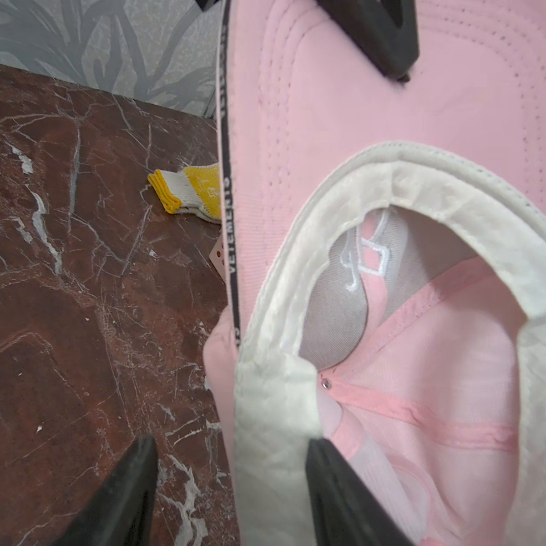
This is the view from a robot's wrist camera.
Prompt: Suppose the white sweatband seen at column 395, row 165 is to be moved into the yellow-and-white glove seen at column 192, row 192's column of the photo. Is the needed shift toward the left?
Response: yes

Prompt: First claim: the white sweatband seen at column 395, row 165 is nearer the camera than the yellow-and-white glove seen at column 192, row 192. Second claim: the yellow-and-white glove seen at column 192, row 192 is nearer the camera than the white sweatband seen at column 395, row 165. Which is false, the second claim or the first claim?
Response: the second claim

Prompt: Would the white sweatband seen at column 395, row 165 lead if the white sweatband seen at column 395, row 165 and the yellow-and-white glove seen at column 192, row 192 got reeled in toward the camera together?
Response: yes

Prompt: To line the yellow-and-white glove seen at column 192, row 192 up horizontally with the white sweatband seen at column 395, row 165 in the image, which way should it not slide, left or right?
Response: left

